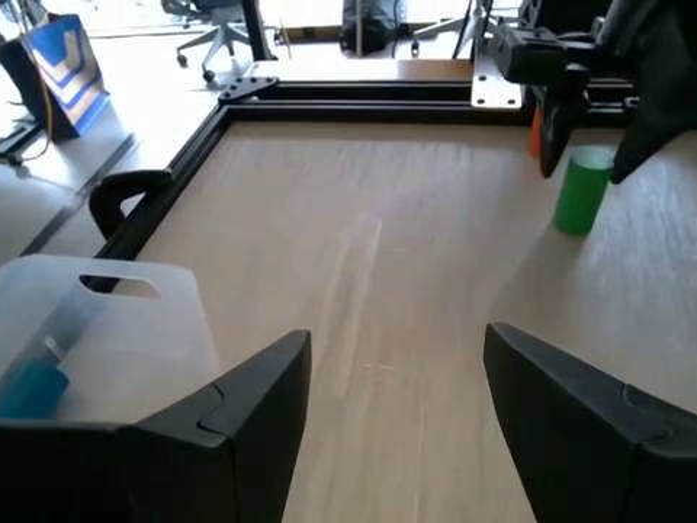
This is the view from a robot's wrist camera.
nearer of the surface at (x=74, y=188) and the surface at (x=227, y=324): surface at (x=227, y=324)
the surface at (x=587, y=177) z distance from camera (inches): 13.4
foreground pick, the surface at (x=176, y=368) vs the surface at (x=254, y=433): surface at (x=254, y=433)
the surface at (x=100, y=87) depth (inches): 103.6
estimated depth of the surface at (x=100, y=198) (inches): 16.8
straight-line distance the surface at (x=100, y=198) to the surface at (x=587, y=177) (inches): 16.1
